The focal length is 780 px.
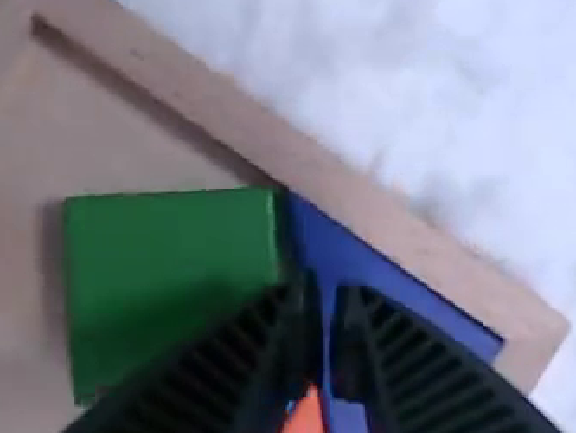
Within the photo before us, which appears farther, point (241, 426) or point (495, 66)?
point (495, 66)

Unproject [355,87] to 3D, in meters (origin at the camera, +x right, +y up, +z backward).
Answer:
(0.013, 0.024, -0.145)

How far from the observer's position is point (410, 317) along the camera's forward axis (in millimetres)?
113

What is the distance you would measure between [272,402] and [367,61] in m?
0.066

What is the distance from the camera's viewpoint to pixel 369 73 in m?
0.145

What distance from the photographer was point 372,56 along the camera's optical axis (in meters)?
0.145

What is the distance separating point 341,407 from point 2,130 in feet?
0.249

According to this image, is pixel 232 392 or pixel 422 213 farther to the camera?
pixel 422 213

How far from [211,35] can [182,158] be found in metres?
0.023

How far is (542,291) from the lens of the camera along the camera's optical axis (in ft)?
0.487

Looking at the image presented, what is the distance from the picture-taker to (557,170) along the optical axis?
0.148m

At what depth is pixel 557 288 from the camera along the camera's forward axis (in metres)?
0.149

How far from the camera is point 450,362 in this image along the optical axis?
0.338 ft

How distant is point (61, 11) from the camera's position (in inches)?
5.29

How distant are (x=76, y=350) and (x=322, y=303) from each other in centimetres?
4.1

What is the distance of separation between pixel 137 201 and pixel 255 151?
0.071 feet

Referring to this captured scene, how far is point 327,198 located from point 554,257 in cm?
4.7

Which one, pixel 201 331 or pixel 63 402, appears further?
pixel 63 402

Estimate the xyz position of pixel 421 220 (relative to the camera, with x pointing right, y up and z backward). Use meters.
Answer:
(0.024, -0.001, -0.139)

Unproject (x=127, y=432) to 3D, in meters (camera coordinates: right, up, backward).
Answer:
(-0.018, -0.025, -0.093)

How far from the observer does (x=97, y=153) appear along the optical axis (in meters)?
0.141
